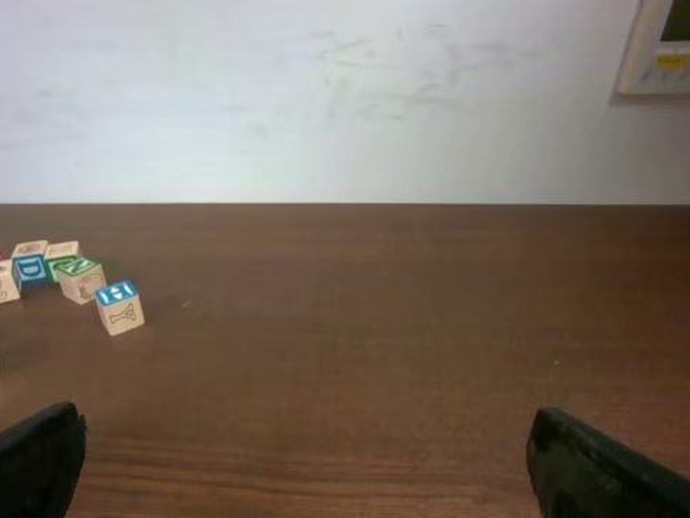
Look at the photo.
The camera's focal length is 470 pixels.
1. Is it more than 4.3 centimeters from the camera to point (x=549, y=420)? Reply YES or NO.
YES
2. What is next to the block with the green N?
Other lettered toy blocks are next to it.
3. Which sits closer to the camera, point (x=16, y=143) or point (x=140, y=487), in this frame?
Point (x=140, y=487), it seems.
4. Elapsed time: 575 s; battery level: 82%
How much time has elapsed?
575 seconds
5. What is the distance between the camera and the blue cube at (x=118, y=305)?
37.2 centimeters or so.
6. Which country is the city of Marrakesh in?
Morocco
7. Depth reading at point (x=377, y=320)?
41.2 centimeters or so.
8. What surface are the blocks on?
They are on a dark brown wooden surface.
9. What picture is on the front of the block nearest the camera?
It has a drawing of a bone on it.
